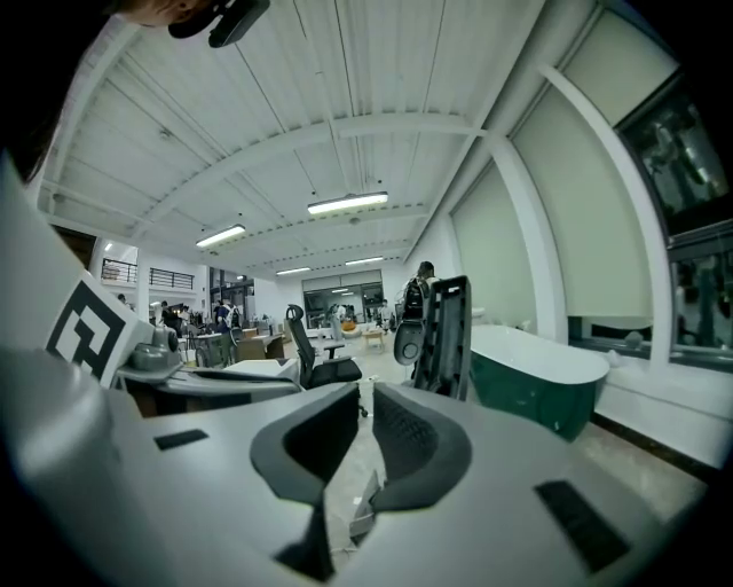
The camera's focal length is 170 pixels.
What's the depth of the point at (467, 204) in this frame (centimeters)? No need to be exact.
223 cm

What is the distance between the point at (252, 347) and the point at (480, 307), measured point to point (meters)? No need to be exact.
3.34 m

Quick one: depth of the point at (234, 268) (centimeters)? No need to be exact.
396 cm

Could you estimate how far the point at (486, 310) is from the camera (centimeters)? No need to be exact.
211 cm

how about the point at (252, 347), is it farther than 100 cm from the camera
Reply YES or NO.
YES

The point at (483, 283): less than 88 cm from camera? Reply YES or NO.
NO

